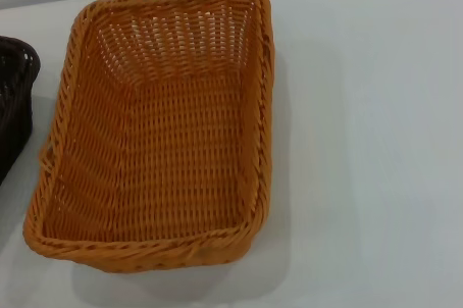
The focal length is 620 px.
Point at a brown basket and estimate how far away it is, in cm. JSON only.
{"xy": [162, 125], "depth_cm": 66.8}
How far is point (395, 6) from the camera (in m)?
0.710
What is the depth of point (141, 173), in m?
0.639
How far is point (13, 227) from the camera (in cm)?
63.2
